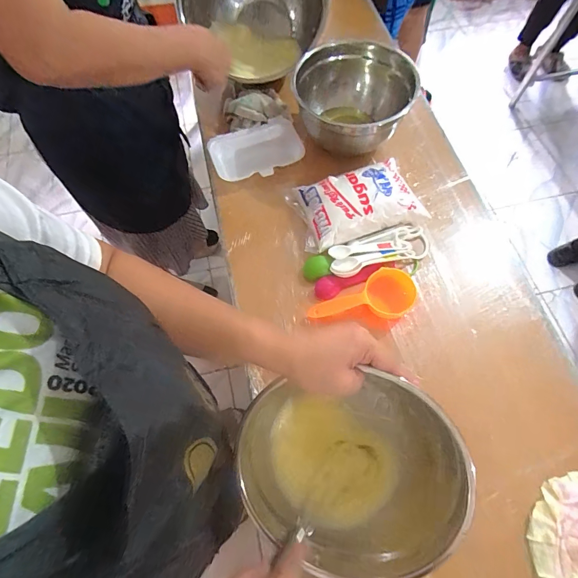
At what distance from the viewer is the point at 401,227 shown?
62.5cm

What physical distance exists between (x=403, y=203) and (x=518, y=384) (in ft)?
1.047

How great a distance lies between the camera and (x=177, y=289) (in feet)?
1.221

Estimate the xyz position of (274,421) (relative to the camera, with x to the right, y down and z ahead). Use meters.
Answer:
(-0.018, 0.166, 0.467)

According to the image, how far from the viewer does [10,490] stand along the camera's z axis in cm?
17.5

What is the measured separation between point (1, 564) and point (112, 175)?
0.663 m

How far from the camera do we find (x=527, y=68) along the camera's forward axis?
1.688 metres

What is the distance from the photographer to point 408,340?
1.857 feet

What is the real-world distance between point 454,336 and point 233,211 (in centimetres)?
44.7

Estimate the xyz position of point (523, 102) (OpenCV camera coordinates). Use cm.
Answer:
(106.1, -84.2, 169.1)

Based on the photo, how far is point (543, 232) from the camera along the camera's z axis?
148.0 cm

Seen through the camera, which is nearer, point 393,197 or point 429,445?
point 429,445

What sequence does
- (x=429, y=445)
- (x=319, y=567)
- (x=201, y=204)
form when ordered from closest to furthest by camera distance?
1. (x=319, y=567)
2. (x=429, y=445)
3. (x=201, y=204)

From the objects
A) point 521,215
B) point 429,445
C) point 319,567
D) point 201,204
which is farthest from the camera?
point 521,215

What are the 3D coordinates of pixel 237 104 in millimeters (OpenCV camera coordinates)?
(-97, -351, 713)

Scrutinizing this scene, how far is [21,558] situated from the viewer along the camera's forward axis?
0.165 m

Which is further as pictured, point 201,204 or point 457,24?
point 457,24

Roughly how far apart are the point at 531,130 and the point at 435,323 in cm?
158.7

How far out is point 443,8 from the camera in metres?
1.902

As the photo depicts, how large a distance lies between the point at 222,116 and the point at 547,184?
1.475 metres

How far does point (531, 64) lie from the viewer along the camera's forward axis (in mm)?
1680

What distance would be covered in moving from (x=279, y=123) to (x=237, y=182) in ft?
0.481

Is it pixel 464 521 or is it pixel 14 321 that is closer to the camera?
pixel 14 321
